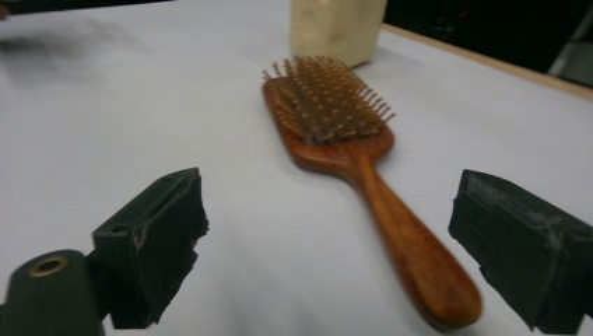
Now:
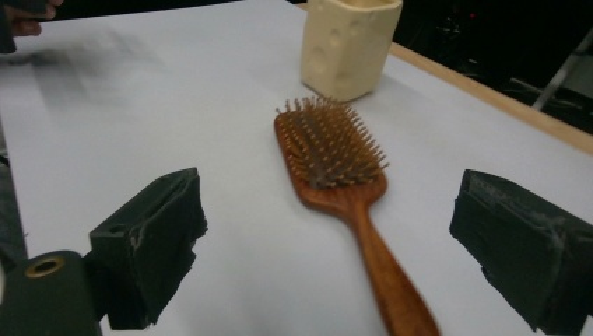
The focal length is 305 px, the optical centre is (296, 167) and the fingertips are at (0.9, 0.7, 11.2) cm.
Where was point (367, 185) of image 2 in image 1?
[371, 139]
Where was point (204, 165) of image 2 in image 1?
[187, 133]
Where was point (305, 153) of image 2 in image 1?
[296, 104]
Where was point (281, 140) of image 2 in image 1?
[270, 100]
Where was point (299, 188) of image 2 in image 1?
[292, 145]
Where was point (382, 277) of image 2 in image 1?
[398, 231]
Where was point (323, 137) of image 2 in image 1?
[317, 87]
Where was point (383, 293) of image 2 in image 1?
[402, 249]
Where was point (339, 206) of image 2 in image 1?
[340, 162]
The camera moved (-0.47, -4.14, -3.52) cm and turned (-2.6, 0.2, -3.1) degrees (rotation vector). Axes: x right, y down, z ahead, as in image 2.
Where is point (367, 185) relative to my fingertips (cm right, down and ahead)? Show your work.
Match in image 1: (371, 139)
Lens distortion: small
With the camera's turn undone = (371, 139) rotated by (2.6, -0.2, 3.1) degrees = (372, 129)
Disparity in y = 129 - 185 = -56 px
Pixels from centre = 129 - 167 = -38 px
Depth = (focal length * move down - pixels from centre * move ahead) / disparity = (305 * (-4.14) - (-38) * (-3.52)) / (-56) = (-1262.7 - 133.76) / (-56) = -1396.46 / (-56) = 24.9 cm
Right of the camera = (x - centre x) * depth / focal length = (367 - 296) * 24.9 / 305 = 5.8 cm
Down from the camera = (y - centre y) * depth / focal length = (185 - 167) * 24.9 / 305 = 1.5 cm
From the fingertips = (right, down, depth) - fingertips = (5.8, 1.5, 24.9) - (0.9, 0.7, 11.2) = (4.9, 0.8, 13.7) cm
Between the fingers? no
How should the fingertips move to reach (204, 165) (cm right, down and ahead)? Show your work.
Match in image 1: (187, 133)
Lens distortion: small
With the camera's turn undone = (187, 133) rotated by (2.6, -0.2, 3.1) degrees = (187, 113)
Disparity in y = 113 - 165 = -52 px
Pixels from centre = 113 - 167 = -54 px
Depth = (focal length * move down - pixels from centre * move ahead) / disparity = (305 * (-4.14) - (-54) * (-3.52)) / (-52) = (-1262.7 - 190.08) / (-52) = -1452.78 / (-52) = 27.9 cm
Right of the camera = (x - centre x) * depth / focal length = (204 - 296) * 27.9 / 305 = -8.4 cm
Down from the camera = (y - centre y) * depth / focal length = (165 - 167) * 27.9 / 305 = -0.2 cm
From the fingertips = (right, down, depth) - fingertips = (-8.4, -0.2, 27.9) - (0.9, 0.7, 11.2) = (-9.3, -0.9, 16.7) cm
Between the fingers? no
